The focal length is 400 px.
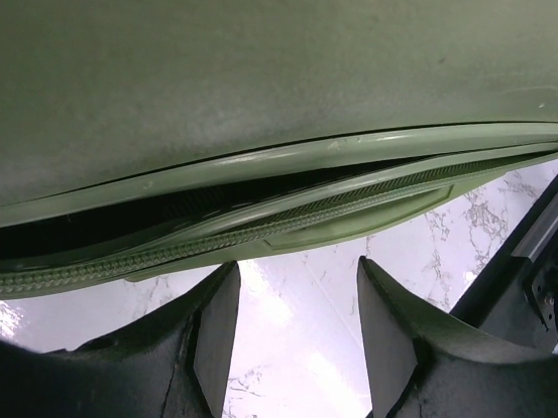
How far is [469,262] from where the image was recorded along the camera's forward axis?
1.121 ft

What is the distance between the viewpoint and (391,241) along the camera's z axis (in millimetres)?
296

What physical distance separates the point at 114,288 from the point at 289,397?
13.3 cm

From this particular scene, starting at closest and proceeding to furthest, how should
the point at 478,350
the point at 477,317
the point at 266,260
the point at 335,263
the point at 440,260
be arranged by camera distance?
the point at 478,350, the point at 266,260, the point at 335,263, the point at 440,260, the point at 477,317

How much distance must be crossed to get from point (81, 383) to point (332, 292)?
9.29 inches

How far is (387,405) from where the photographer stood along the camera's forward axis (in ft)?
0.311

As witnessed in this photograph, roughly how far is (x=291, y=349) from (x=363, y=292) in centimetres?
14.2

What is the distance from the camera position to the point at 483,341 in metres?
0.072

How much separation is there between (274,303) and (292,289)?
1.5 centimetres

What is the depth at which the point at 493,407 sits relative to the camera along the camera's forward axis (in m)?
0.048

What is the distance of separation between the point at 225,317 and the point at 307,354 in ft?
0.526

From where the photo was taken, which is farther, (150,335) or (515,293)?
(515,293)

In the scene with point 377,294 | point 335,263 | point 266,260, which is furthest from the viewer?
point 335,263

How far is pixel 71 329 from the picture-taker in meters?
0.198

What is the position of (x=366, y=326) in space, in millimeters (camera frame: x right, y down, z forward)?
(28, 38, 124)

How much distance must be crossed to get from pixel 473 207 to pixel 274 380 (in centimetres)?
22.7

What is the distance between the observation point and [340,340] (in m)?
0.276

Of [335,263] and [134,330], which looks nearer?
[134,330]

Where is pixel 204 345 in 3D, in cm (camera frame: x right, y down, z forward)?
(-1.8, 3.3, 9.5)

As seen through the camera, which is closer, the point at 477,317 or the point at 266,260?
the point at 266,260

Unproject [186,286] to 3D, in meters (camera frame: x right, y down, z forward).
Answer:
(-0.052, 0.044, 0.224)

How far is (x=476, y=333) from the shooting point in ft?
0.259

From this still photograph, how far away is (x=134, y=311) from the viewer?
21.1cm
